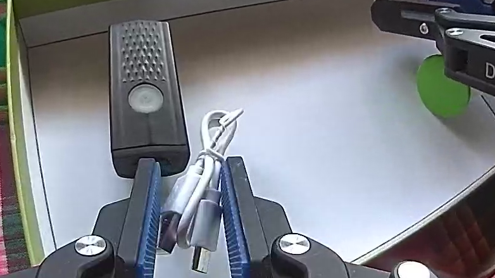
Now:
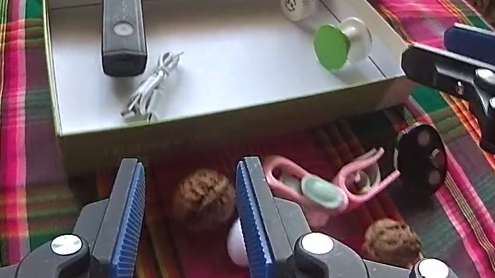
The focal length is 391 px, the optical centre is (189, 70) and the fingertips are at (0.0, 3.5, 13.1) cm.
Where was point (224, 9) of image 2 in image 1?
[286, 24]
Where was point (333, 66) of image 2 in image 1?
[445, 113]
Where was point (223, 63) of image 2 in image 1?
[300, 122]
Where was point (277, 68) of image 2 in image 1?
[370, 118]
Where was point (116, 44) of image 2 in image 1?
[137, 129]
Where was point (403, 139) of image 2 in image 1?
out of view
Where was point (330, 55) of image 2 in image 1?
[440, 98]
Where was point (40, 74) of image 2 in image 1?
[10, 174]
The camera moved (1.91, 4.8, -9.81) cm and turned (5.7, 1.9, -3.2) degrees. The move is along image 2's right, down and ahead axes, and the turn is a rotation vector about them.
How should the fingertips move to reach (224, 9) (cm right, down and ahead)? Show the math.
In image 1: (286, 24)
Lens distortion: small
Without the rotation = (286, 24) rotated by (-5.7, -1.9, 3.2) degrees = (273, 68)
Shift in y = 68 - 9 = 59 px
Pixels from centre = 68 - 70 = -2 px
Depth = (focal length · move down - pixels from centre · move ahead) / shift = (391 · 4.8 - (-2) · (-9.81)) / 59 = (1876.8 - 19.62) / 59 = 1857.18 / 59 = 31.5 cm
Right of the camera = (x - centre x) · depth / focal length = (224 - 189) · 31.5 / 391 = 2.8 cm
Down from the camera = (y - centre y) · depth / focal length = (9 - 70) · 31.5 / 391 = -4.9 cm
Offset = (right, down, depth) - fingertips = (2.8, -4.9, 31.5) - (0.0, 3.5, 13.1) = (2.8, -8.4, 18.4) cm
Would the fingertips close on that exact spot? no
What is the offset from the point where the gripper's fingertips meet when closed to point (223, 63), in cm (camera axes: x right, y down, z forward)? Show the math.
In image 1: (300, 122)
Lens distortion: small
Without the rotation = (300, 122) rotated by (-5.7, -1.9, 3.2) degrees = (284, 167)
Shift in y = 167 - 63 = 104 px
Pixels from centre = 167 - 70 = 97 px
Depth = (focal length · move down - pixels from centre · move ahead) / shift = (391 · 4.8 - 97 · (-9.81)) / 104 = (1876.8 - (-951.57)) / 104 = 2828.37 / 104 = 27.2 cm
Right of the camera = (x - centre x) · depth / focal length = (223 - 189) · 27.2 / 391 = 2.4 cm
Down from the camera = (y - centre y) · depth / focal length = (63 - 70) · 27.2 / 391 = -0.5 cm
Offset = (right, down, depth) - fingertips = (2.4, -0.5, 27.2) - (0.0, 3.5, 13.1) = (2.4, -4.0, 14.1) cm
Would the fingertips close on that exact spot? no
